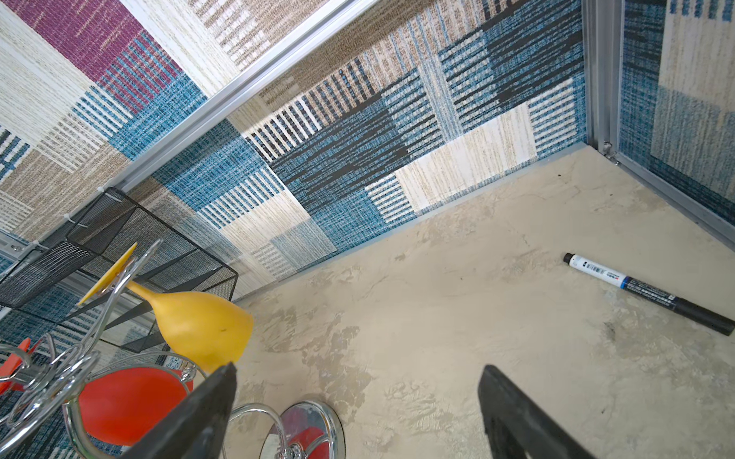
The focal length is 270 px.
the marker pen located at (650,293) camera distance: 31.6 cm
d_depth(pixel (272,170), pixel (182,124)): 14.2 cm
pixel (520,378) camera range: 33.5 cm
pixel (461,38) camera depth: 41.4 cm
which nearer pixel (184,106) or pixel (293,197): pixel (184,106)
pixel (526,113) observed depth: 48.0 cm
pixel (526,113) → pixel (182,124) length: 56.4 cm
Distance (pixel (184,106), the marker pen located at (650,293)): 69.9 cm
